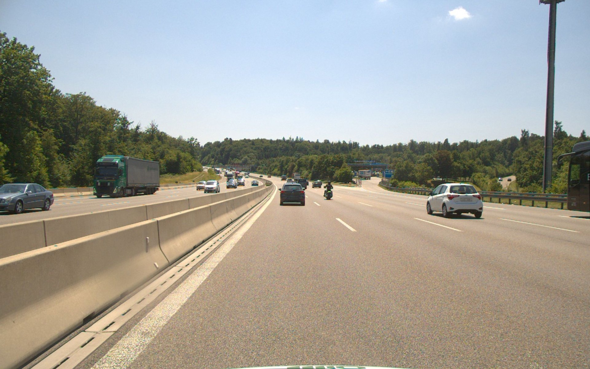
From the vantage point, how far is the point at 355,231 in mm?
16510

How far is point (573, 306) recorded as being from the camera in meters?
6.39

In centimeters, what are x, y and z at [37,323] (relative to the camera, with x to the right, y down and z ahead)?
(-237, 123, 449)

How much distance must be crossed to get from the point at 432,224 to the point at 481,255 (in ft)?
28.5

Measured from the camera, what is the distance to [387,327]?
5.38 metres

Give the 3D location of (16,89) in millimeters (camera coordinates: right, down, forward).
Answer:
(-44781, -13832, 78437)

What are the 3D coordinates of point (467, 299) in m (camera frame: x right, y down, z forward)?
(2.33, 1.56, 6.87)

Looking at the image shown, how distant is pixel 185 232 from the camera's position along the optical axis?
437 inches

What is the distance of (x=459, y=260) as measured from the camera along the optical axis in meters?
10.2

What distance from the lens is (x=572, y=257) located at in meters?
10.8

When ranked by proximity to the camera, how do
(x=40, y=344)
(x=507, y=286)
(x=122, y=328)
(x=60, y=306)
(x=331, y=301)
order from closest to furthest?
(x=40, y=344) < (x=60, y=306) < (x=122, y=328) < (x=331, y=301) < (x=507, y=286)

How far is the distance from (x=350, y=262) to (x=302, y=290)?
2.95 m

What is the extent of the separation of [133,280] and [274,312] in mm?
2325

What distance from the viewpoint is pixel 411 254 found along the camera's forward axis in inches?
441

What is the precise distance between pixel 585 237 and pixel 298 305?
39.5 ft

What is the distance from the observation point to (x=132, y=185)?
52.7 metres

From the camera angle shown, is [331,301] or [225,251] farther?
[225,251]

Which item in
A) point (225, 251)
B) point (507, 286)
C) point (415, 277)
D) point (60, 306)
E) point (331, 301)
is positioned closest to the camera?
point (60, 306)

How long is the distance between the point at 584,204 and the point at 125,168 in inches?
1645

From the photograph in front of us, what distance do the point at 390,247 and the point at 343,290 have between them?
16.9ft

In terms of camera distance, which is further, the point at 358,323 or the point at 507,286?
the point at 507,286

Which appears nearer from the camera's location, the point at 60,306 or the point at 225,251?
the point at 60,306

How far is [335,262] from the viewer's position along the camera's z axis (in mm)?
10073
